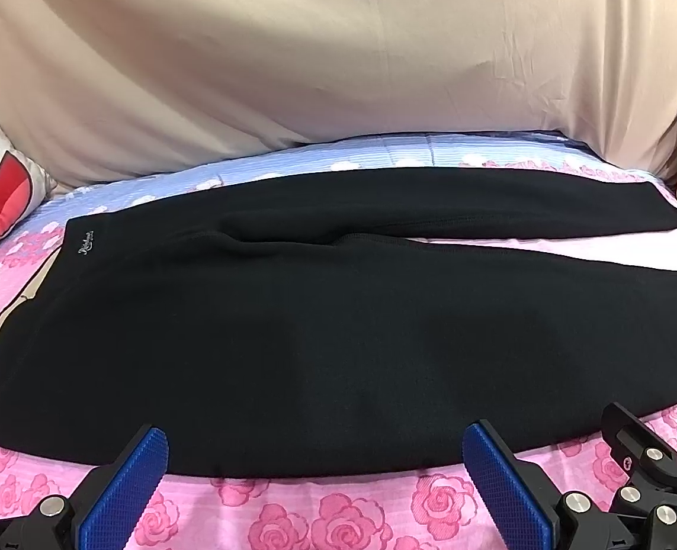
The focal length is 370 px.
The depth of the spot at (366, 263) minus the depth of the spot at (333, 425) comes out to 10cm.
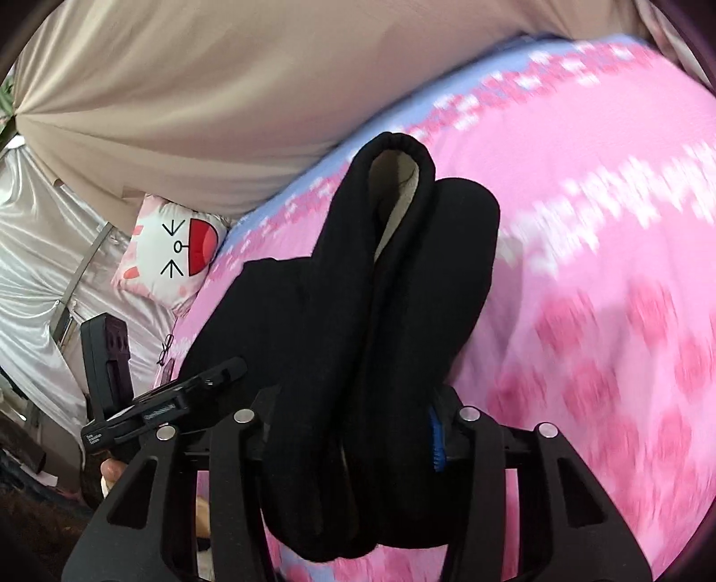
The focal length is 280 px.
The depth of the spot at (183, 292) minus the depth of the spot at (249, 100) comes out to 40cm.
